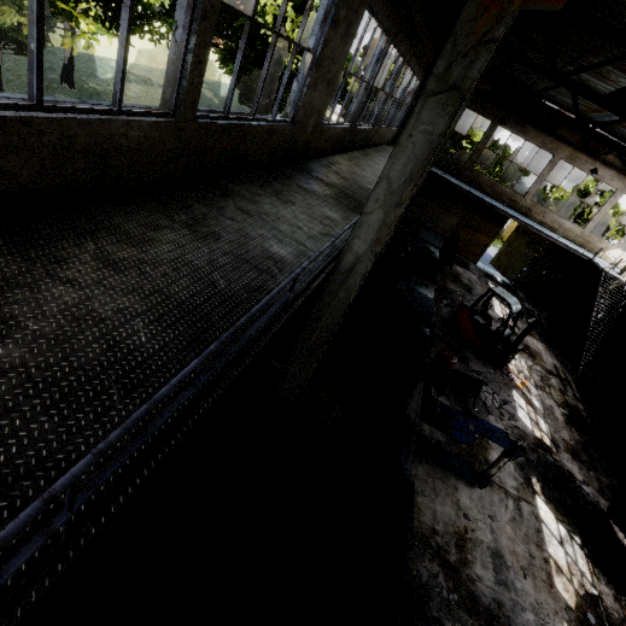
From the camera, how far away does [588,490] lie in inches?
428

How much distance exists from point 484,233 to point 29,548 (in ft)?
92.0

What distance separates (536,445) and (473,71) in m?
11.4

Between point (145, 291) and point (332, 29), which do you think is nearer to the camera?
point (145, 291)

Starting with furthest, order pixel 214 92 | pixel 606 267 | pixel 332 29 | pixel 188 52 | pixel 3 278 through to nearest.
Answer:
pixel 214 92 → pixel 606 267 → pixel 332 29 → pixel 188 52 → pixel 3 278

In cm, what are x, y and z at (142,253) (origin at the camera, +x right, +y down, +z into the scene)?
(-174, -59, 405)

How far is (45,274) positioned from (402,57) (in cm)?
1633

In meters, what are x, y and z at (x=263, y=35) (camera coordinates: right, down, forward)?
(-2.52, -14.28, 21.03)

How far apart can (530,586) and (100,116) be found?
34.6 ft

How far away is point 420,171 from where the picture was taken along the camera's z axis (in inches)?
187

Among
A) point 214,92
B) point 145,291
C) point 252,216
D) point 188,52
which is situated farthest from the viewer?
point 214,92

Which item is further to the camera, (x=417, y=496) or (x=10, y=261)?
(x=417, y=496)

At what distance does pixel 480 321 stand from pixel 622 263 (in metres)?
15.5

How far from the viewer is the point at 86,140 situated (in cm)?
394

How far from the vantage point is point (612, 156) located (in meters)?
21.9

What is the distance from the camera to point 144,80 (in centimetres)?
3072

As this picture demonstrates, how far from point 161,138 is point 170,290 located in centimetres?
229

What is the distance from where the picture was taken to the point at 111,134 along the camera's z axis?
13.7 ft

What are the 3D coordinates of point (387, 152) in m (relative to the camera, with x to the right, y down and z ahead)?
(3.88, -8.17, 20.32)

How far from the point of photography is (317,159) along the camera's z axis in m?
11.5

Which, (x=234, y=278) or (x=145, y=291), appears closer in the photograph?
(x=145, y=291)

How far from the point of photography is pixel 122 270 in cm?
369

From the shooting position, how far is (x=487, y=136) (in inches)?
922
